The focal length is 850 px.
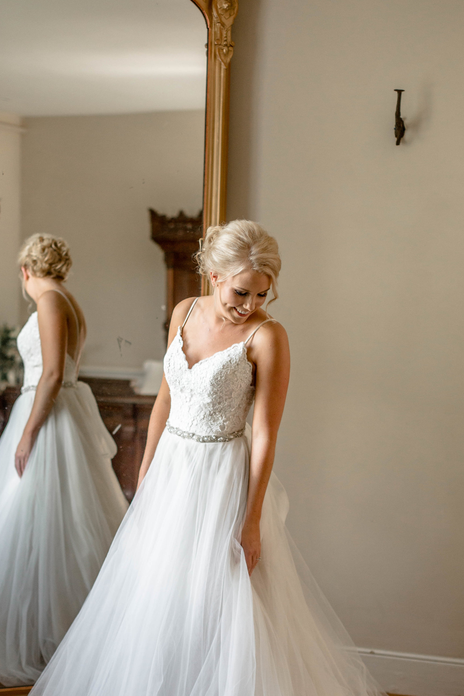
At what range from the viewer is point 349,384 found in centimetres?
326

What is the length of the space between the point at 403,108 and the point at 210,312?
1.22m

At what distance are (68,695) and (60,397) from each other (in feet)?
3.39

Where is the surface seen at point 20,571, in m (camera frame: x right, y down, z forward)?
(-0.75, 0.79, 2.97)

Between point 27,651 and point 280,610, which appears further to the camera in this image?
point 27,651

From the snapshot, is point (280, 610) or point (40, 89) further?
point (40, 89)

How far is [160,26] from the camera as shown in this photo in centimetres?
308

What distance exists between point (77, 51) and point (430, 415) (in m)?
1.84

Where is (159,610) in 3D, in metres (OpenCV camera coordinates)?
(-0.20, 0.73, 2.32)

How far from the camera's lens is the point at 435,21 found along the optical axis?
3168 millimetres

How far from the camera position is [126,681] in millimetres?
2309

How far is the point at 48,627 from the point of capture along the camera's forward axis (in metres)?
3.00

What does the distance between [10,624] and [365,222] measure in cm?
197

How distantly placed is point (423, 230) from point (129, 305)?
1130 mm

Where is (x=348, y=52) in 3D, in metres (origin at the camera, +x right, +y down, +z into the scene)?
(0.43, -1.10, 3.22)

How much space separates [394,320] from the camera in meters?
3.23

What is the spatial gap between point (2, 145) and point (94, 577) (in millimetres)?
1556

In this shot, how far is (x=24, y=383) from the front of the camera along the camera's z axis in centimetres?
298

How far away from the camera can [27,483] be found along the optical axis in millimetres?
2970

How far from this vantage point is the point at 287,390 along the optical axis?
3031 millimetres
